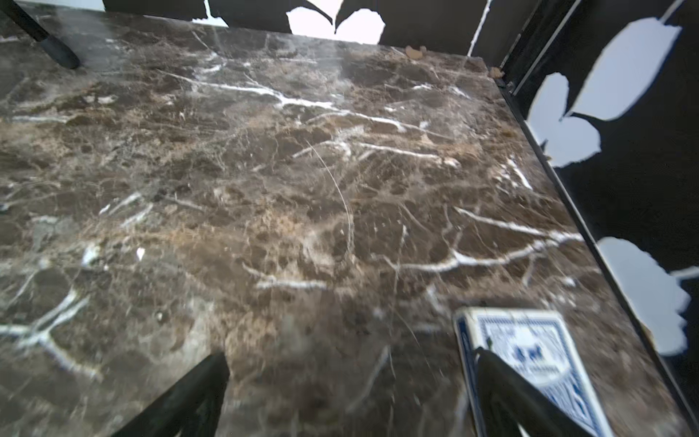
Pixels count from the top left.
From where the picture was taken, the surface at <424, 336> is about seventeen centimetres away.
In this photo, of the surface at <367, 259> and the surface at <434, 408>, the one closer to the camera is the surface at <434, 408>.
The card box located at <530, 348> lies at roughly fifteen centimetres from the camera.
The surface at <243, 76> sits twenty-nine centimetres from the camera.
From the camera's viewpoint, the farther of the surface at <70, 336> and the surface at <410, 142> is the surface at <410, 142>.
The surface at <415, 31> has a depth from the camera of thirty-six centimetres.
